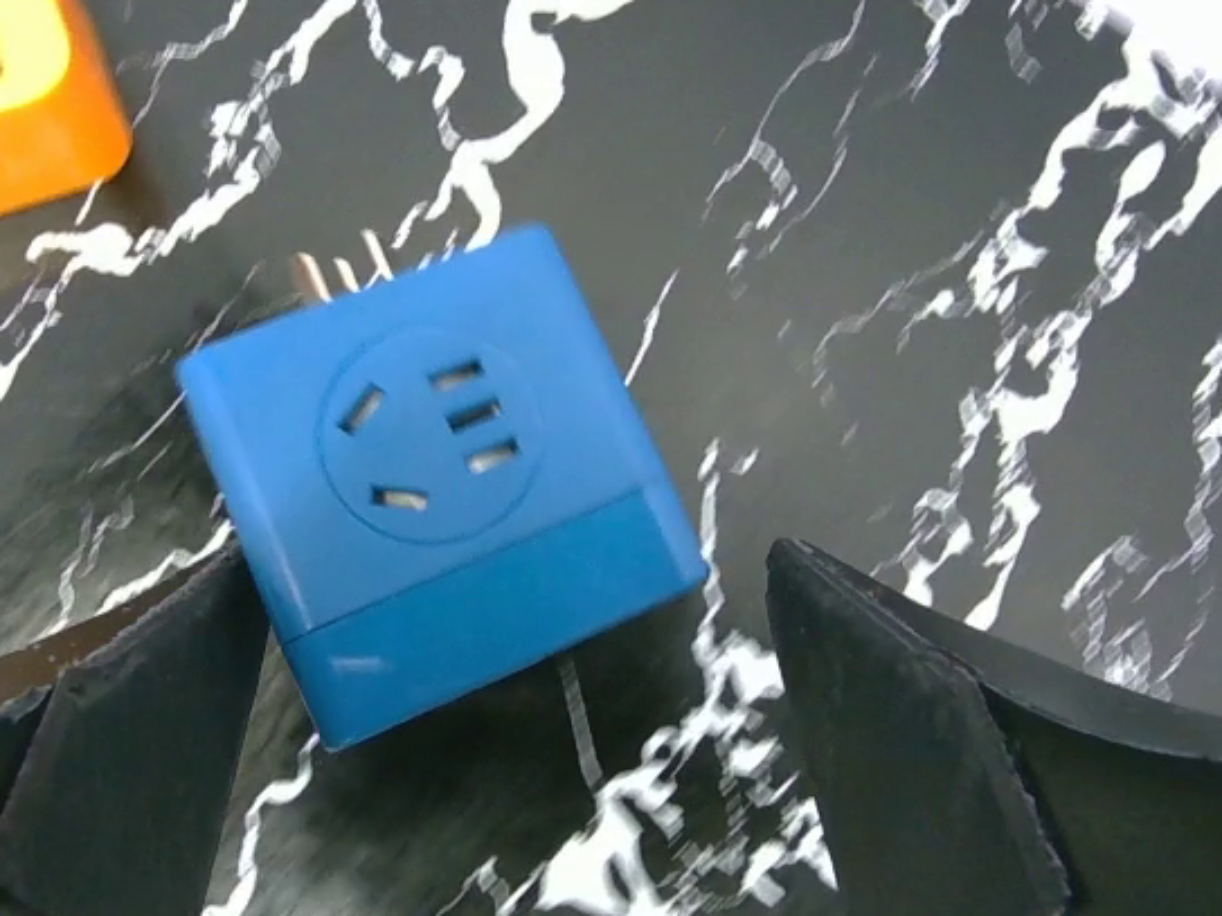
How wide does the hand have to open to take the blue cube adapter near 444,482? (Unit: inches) 2.3
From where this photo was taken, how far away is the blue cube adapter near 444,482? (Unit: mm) 122
